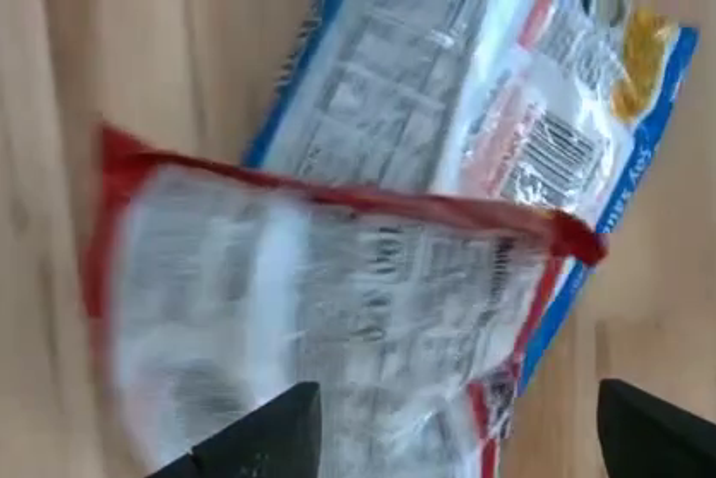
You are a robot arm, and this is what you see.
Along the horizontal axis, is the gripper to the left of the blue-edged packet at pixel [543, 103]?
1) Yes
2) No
1
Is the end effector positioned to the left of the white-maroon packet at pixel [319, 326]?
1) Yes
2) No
2
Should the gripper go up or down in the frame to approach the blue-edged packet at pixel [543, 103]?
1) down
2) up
2
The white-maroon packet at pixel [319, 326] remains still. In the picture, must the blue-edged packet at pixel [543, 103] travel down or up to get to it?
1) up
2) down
2
